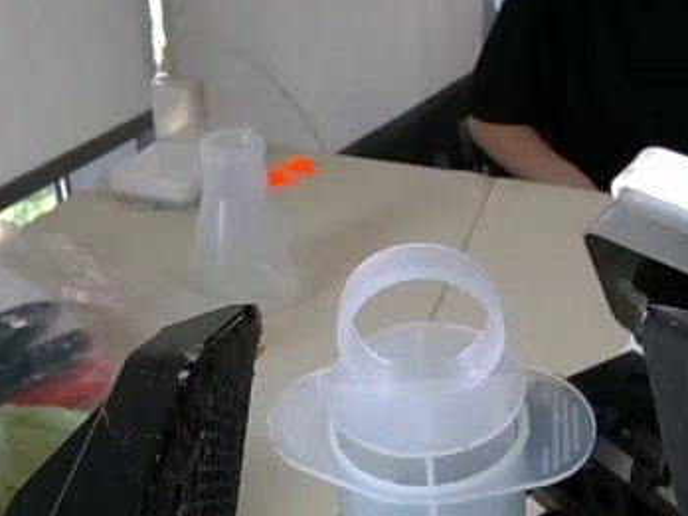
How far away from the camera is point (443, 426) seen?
133 millimetres

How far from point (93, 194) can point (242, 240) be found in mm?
262

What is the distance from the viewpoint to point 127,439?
6.9 centimetres

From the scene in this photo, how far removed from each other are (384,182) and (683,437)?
0.73m

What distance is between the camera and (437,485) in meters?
0.13

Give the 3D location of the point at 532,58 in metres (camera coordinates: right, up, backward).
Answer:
(0.261, 0.276, -1.075)

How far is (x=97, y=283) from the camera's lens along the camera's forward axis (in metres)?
0.54

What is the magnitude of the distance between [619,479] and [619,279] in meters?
0.05

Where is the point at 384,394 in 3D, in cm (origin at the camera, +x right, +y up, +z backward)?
(0.7, -2.4, -13.6)

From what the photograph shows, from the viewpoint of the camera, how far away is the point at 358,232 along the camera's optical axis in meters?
0.71

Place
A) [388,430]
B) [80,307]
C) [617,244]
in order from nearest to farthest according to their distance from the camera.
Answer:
1. [388,430]
2. [617,244]
3. [80,307]

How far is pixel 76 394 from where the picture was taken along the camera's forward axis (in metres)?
0.48

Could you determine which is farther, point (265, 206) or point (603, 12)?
point (603, 12)

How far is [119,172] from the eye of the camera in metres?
0.76

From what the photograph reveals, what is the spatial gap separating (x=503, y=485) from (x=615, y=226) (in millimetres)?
72

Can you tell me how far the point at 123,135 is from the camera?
1128 mm

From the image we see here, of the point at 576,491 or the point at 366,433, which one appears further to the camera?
the point at 576,491

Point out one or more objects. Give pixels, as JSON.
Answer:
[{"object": "plunger ring", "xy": [422, 315]}]
